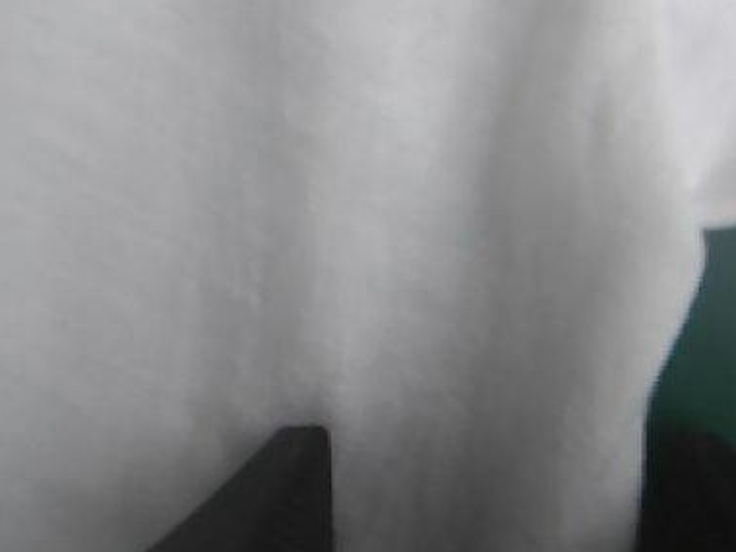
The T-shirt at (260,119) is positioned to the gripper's left.
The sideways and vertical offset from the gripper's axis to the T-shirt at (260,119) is 30 mm to the left and 46 mm up.
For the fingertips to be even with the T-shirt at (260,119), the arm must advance 13 mm.
